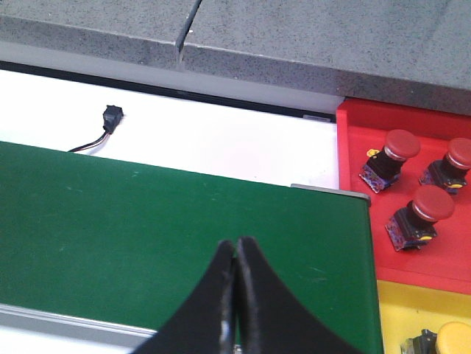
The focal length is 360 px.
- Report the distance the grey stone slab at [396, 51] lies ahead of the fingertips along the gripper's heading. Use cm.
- 39.3 cm.
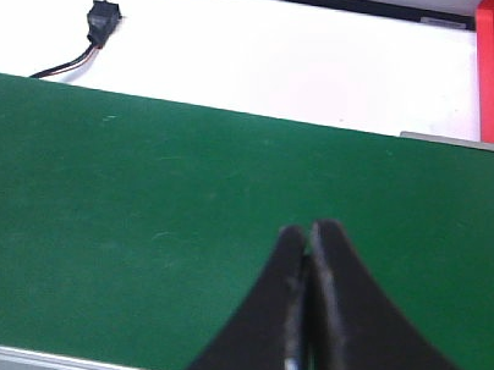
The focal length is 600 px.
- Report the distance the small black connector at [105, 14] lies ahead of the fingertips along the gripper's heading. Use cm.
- 37.3 cm.
